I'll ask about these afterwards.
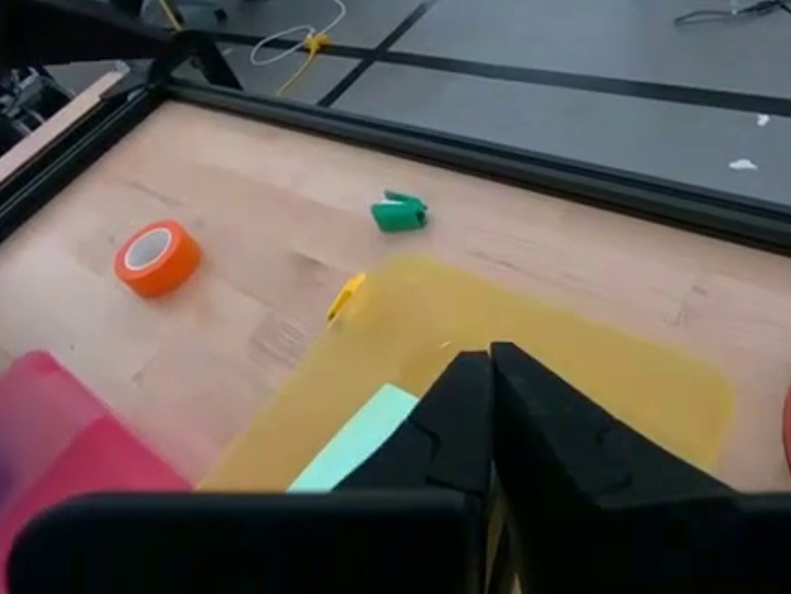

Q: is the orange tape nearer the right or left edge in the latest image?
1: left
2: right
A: 1
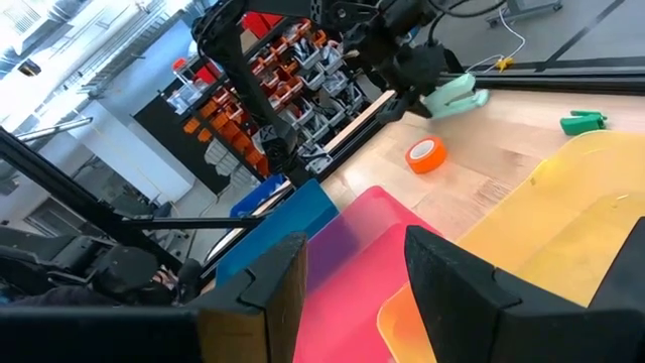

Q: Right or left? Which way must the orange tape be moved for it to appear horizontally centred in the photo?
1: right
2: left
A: 2
